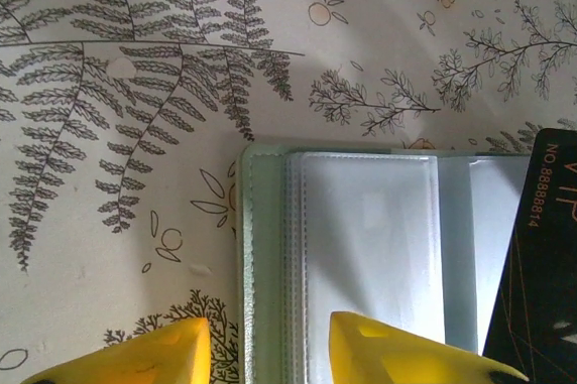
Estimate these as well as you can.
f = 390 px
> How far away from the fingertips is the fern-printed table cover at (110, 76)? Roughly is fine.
8cm.
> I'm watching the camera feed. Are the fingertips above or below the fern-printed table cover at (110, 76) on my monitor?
Below.
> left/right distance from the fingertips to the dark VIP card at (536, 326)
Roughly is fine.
Right: 8cm.
